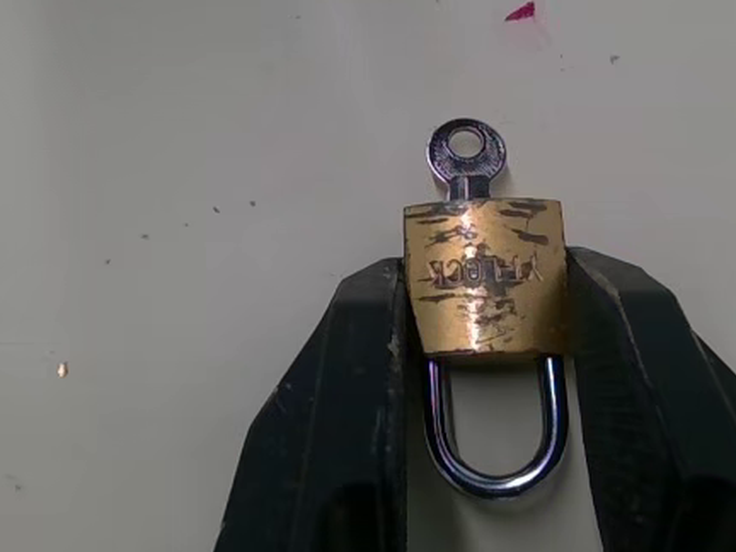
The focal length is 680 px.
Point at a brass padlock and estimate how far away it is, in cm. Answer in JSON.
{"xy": [486, 270], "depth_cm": 9.6}
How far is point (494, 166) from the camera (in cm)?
11.0
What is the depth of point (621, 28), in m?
0.127
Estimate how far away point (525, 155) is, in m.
0.115
